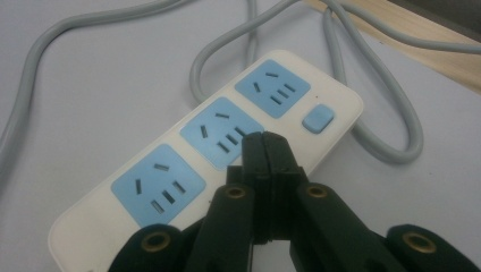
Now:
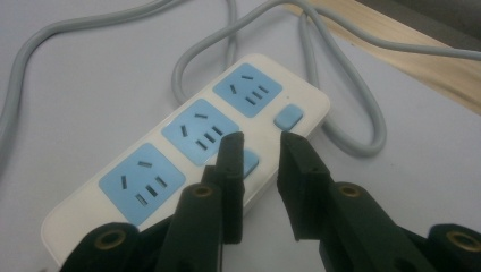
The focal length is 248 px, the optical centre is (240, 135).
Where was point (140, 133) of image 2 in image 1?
[154, 133]
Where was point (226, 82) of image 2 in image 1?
[249, 79]
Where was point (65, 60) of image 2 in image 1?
[78, 56]
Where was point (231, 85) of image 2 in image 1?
[255, 83]
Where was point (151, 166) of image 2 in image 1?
[168, 169]
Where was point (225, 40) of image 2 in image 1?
[245, 36]
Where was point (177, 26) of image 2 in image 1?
[194, 22]
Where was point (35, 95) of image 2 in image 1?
[47, 91]
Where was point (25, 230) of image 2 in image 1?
[32, 234]
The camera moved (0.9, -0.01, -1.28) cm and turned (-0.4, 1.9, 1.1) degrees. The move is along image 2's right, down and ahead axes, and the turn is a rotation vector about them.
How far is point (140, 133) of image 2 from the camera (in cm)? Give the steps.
Same point in image 1: (154, 133)
Lens distortion: small
Corrected for the turn = (154, 133) rotated by (0.4, -1.9, -1.1) degrees = (145, 133)
Disparity in x = 145 - 140 = 5 px, too small to triangulate
Depth by eye: about 17.8 cm
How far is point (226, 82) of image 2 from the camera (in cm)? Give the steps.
Same point in image 1: (249, 79)
Lens distortion: small
Corrected for the turn = (249, 79) rotated by (0.4, -1.9, -1.1) degrees = (240, 77)
Disparity in x = 240 - 226 = 14 px
Pixels from centre = 240 - 240 = 0 px
Depth = (focal length * move right - pixels from centre * move ahead) / disparity = (248 * 0.9 - 0 * (-1.28)) / 14 = (223.2 - 0) / 14 = 223.2 / 14 = 15.9 cm
